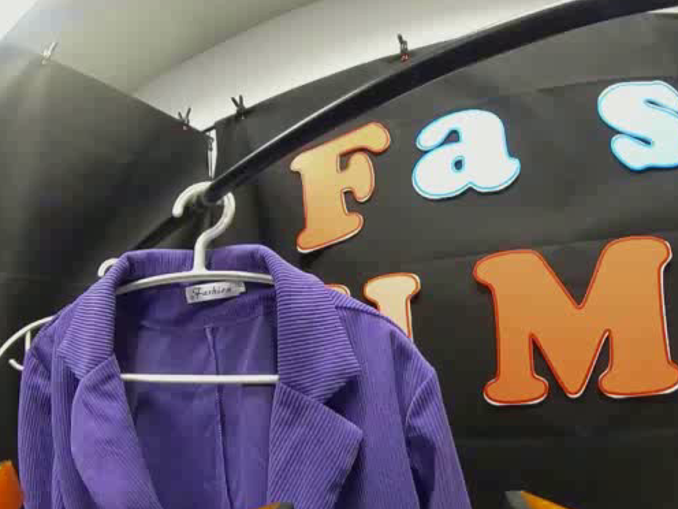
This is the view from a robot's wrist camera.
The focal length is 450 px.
Given the point at (287, 452) and the point at (310, 248), return the one farther from the camera. Use a full sentence.
Of the pair the point at (287, 452) and the point at (310, 248), the one farther out is the point at (310, 248).
Along the viewing direction, how far away is the point at (313, 283)? Use a full sentence.
In this image, the depth of the point at (313, 283) is roughly 0.38 metres.
What distance is the point at (499, 464) from the camera at? Use a full sentence.
The distance from the camera to the point at (499, 464) is 0.70 metres.
Of the point at (56, 479) and the point at (235, 142), which one is farther from the camera? Use a full sentence.
Given the point at (235, 142) and the point at (56, 479), the farther one from the lens is the point at (235, 142).
